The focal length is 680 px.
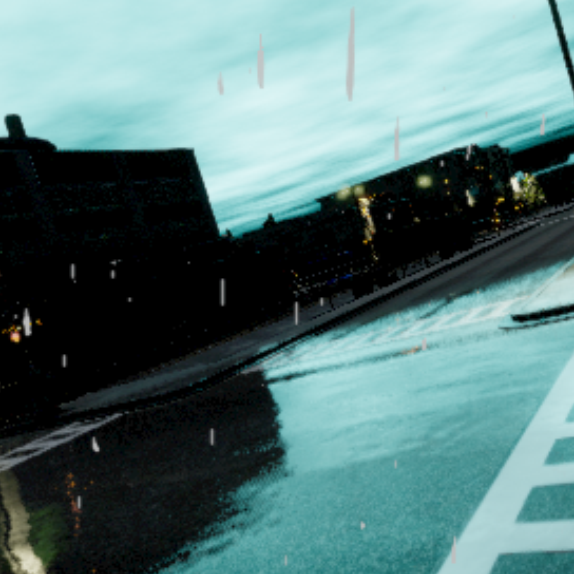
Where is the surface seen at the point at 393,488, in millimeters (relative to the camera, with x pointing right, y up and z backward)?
(1413, -2623, -8552)

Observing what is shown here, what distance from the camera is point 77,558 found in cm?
1003

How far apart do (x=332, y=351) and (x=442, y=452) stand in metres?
13.9

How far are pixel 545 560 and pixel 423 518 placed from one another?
1.87 metres

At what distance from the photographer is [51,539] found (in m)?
11.5

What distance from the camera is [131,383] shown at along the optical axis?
31982 mm

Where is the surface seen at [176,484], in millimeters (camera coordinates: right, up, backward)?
(-1927, -3594, -12336)

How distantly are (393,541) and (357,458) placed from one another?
3.24 meters

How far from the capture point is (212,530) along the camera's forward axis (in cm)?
926

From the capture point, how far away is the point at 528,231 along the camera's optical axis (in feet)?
210

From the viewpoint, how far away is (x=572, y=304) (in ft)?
52.1

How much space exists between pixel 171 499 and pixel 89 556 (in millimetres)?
1814

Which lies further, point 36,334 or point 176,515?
point 36,334

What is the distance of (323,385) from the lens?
1739 cm

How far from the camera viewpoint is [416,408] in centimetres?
1211

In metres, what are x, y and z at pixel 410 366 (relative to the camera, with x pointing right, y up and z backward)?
(3.08, -1.97, -16.20)

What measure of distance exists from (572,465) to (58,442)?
1859 cm

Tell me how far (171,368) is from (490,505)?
96.0 ft

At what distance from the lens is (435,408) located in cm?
1168

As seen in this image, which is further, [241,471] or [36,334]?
[36,334]

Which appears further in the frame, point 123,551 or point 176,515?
point 176,515

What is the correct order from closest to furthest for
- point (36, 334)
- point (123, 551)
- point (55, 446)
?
point (123, 551), point (55, 446), point (36, 334)

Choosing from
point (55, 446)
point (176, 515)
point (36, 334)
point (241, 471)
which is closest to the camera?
point (176, 515)
